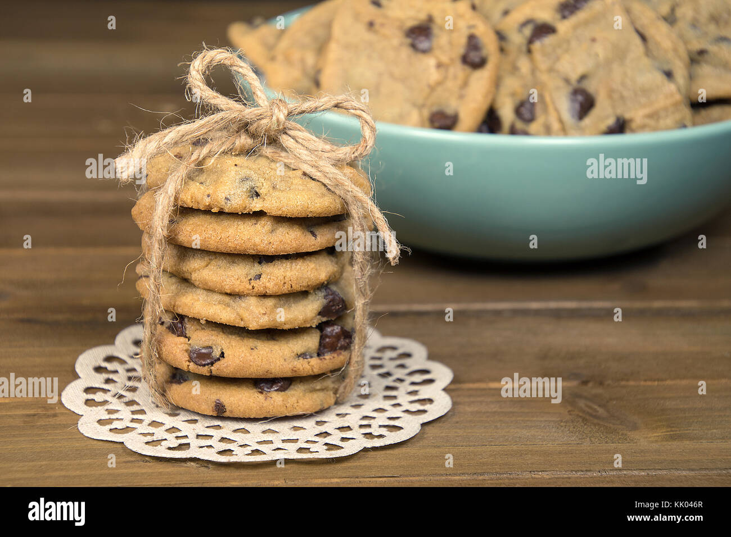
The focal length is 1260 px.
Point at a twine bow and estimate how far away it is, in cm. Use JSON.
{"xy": [267, 142], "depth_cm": 37.4}
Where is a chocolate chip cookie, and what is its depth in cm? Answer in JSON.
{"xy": [252, 185], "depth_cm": 35.7}
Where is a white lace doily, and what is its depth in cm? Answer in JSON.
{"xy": [260, 438], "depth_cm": 36.3}
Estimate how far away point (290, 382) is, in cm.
37.4
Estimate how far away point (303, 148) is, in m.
0.365
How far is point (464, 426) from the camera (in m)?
0.381
